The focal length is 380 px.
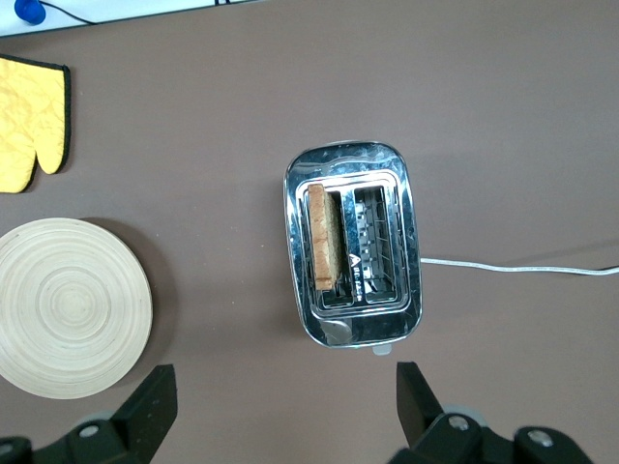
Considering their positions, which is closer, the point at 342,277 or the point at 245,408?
the point at 342,277

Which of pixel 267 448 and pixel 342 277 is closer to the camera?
pixel 342 277

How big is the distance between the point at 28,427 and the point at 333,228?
0.67 meters

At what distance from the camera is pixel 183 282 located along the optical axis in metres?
0.64

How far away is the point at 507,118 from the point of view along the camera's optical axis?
23.97 inches

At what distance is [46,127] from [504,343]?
0.85 metres

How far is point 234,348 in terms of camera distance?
64.2 centimetres

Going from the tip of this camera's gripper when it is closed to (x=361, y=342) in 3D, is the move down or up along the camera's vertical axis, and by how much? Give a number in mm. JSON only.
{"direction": "down", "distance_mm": 73}

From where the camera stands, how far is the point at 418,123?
615 millimetres

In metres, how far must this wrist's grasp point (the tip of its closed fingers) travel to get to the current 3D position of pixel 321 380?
0.51

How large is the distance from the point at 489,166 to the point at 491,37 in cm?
21.1

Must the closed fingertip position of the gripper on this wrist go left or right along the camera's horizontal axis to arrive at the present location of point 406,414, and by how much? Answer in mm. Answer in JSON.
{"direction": "right", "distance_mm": 45}

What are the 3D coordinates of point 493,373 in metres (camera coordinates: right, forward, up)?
(0.306, 0.626, -0.236)

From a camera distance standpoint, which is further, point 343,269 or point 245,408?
point 245,408

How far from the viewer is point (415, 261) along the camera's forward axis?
0.45 m

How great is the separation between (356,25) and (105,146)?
0.47 meters

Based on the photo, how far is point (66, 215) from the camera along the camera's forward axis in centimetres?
64.5

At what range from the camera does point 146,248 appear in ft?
2.11

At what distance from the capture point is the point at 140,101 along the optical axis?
63.1cm

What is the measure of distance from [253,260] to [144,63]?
1.254ft

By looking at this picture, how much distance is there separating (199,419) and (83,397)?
0.690 feet

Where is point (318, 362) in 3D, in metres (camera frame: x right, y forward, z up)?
(0.012, 0.637, -0.219)

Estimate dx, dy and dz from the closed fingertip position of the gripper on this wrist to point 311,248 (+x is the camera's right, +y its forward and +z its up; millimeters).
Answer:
(11, 258, 42)

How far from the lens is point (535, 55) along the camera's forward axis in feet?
1.98

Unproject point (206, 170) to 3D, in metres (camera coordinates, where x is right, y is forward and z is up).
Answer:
(-0.178, 0.631, 0.106)
